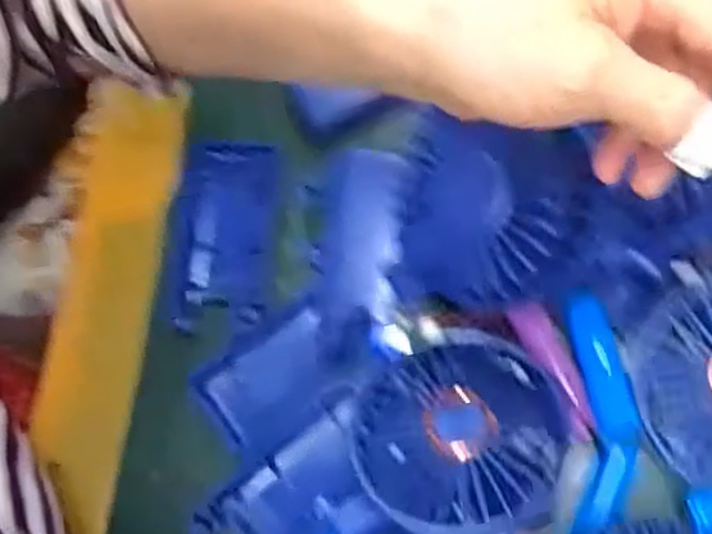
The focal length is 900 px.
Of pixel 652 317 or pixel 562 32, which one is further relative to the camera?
pixel 652 317

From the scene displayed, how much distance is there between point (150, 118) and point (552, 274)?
0.239 metres

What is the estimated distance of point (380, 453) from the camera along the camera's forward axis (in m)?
0.353

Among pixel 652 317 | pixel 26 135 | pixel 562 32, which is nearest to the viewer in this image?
pixel 562 32

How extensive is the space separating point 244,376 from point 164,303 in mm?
56

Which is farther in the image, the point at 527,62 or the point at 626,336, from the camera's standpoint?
the point at 626,336

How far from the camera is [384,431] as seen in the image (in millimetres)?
355

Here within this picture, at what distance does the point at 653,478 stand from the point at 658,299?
76 mm

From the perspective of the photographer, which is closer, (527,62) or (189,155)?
(527,62)

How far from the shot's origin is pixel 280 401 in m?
0.417

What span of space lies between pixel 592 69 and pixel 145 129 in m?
0.300

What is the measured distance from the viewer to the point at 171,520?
417mm

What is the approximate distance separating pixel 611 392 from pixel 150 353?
21.6 cm

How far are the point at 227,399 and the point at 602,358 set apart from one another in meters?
0.172

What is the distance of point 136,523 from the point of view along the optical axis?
0.421 metres

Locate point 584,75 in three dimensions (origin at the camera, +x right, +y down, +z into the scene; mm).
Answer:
(61, -52, 234)

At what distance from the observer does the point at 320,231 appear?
0.433 meters

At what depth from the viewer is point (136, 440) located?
0.432 m

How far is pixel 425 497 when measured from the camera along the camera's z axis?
34.0cm

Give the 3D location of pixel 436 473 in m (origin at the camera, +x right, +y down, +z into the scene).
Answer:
(0.032, 0.079, 0.344)

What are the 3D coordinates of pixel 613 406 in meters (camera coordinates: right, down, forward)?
(0.111, 0.060, 0.375)

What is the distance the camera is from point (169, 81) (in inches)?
14.93

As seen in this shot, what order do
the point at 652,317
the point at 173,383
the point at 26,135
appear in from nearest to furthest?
the point at 652,317
the point at 173,383
the point at 26,135
